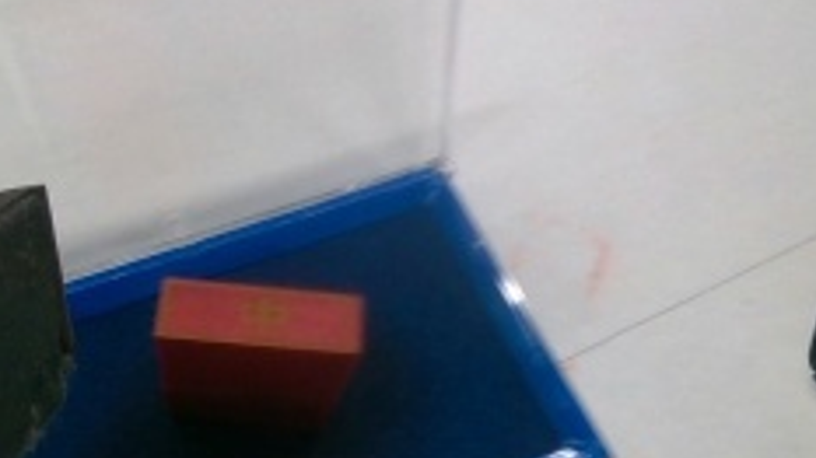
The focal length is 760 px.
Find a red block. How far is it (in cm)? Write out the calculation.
Position in the image: (257, 344)
Edge pixels: (160, 348), (355, 366)
Size in the image = √((355 − 160)² + (366 − 348)²) = 196 px
Physical size ≈ 3.2 cm
Depth = focal length × physical size / size in the image = 760 × 3.2 / 196 = 12.4 cm
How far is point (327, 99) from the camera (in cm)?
21.8
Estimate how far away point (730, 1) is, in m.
0.28
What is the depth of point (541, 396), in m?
0.17
